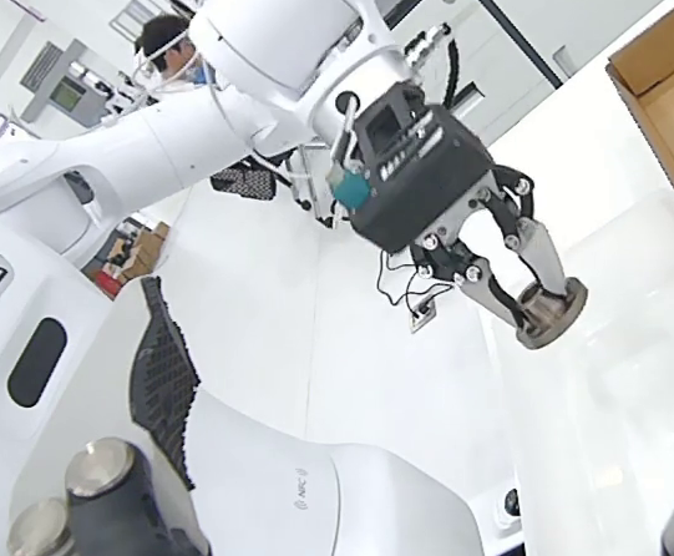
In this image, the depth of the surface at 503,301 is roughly 36 centimeters.
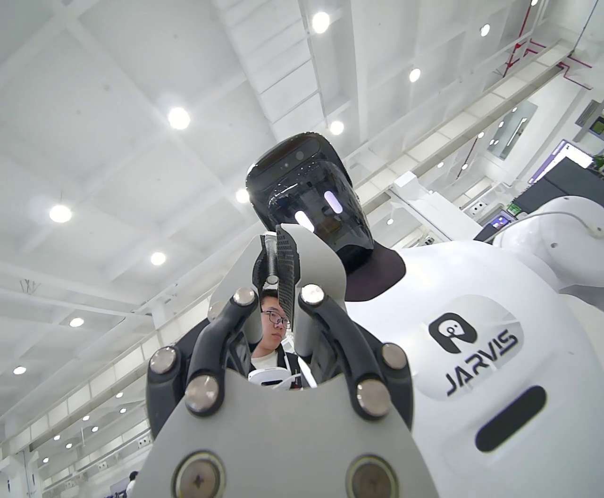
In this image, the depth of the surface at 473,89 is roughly 437 centimeters.
